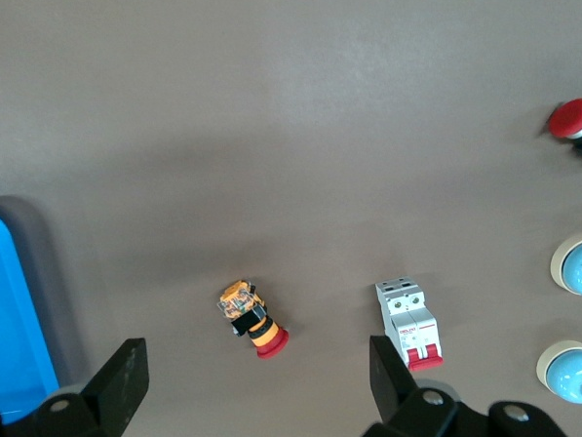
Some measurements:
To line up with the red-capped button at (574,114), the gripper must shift right.
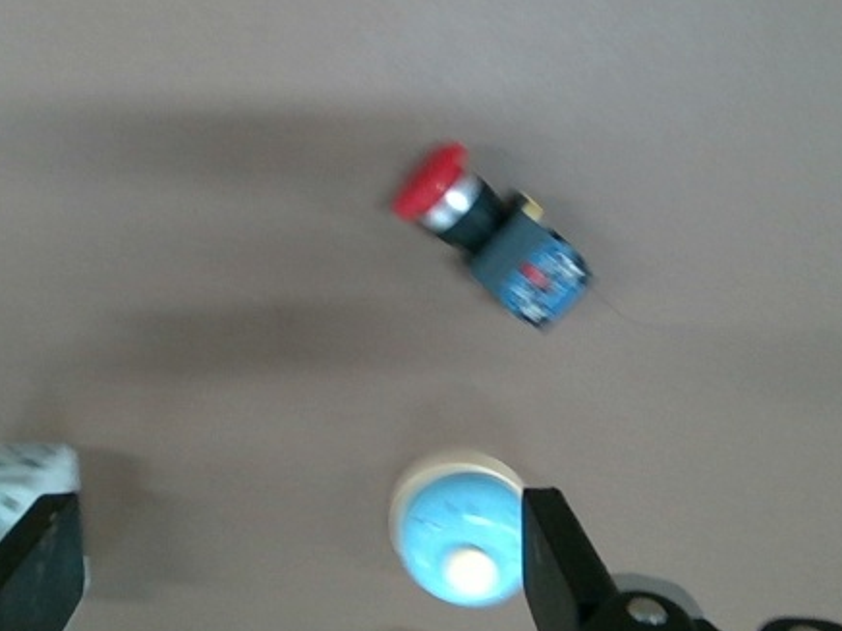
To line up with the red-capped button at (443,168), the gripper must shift right.
